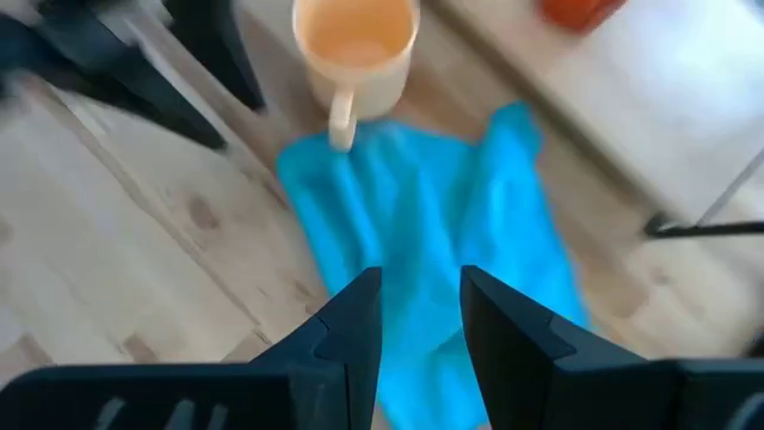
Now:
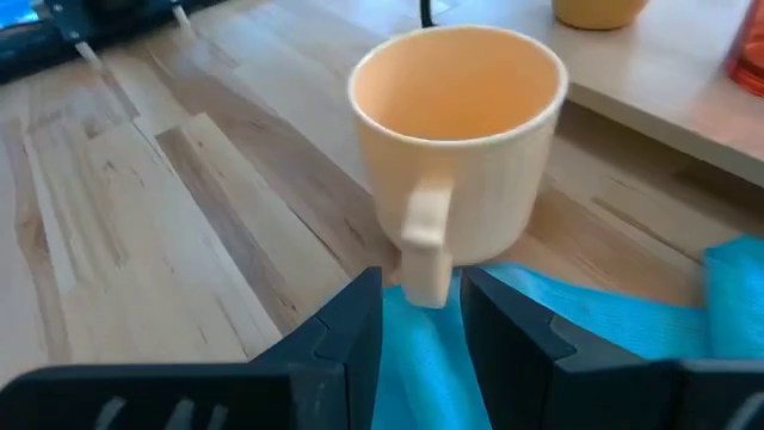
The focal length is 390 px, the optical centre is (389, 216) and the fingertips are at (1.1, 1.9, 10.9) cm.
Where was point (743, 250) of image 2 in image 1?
[510, 118]
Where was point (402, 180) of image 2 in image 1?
[328, 85]
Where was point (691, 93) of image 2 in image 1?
[511, 11]
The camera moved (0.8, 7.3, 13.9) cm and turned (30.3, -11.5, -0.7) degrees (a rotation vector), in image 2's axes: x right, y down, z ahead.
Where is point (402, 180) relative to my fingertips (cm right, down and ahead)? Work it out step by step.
In image 1: (328, 85)
Lens distortion: small
Corrected for the turn = (328, 85) rotated by (-30.3, 11.5, 0.7) degrees = (410, 298)
Disparity in y = 298 - 180 = 118 px
Pixels from centre = 298 - 216 = 82 px
Depth = (focal length * move down - pixels from centre * move ahead) / disparity = (390 * 7.3 - 82 * 13.9) / 118 = (2847 - 1139.8) / 118 = 1707.2 / 118 = 14.5 cm
Right of the camera = (x - centre x) * depth / focal length = (402 - 389) * 14.5 / 390 = 0.5 cm
Down from the camera = (y - centre y) * depth / focal length = (180 - 216) * 14.5 / 390 = -1.3 cm
From the fingertips = (right, down, depth) - fingertips = (0.5, -1.3, 14.5) - (1.1, 1.9, 10.9) = (-0.6, -3.2, 3.6) cm
Between the fingers? no
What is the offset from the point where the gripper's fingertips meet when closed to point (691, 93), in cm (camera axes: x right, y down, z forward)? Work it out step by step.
In image 1: (511, 11)
Lens distortion: small
Corrected for the turn = (511, 11) rotated by (-30.3, 11.5, 0.7) degrees = (585, 229)
Disparity in y = 229 - 93 = 136 px
Pixels from centre = 229 - 216 = 13 px
Depth = (focal length * move down - pixels from centre * move ahead) / disparity = (390 * 7.3 - 13 * 13.9) / 136 = (2847 - 180.7) / 136 = 2666.3 / 136 = 19.6 cm
Right of the camera ≈ 15.4 cm
Down from the camera ≈ -6.2 cm
From the fingertips = (right, down, depth) - fingertips = (15.4, -6.2, 19.6) - (1.1, 1.9, 10.9) = (14.3, -8.1, 8.7) cm
Between the fingers? no
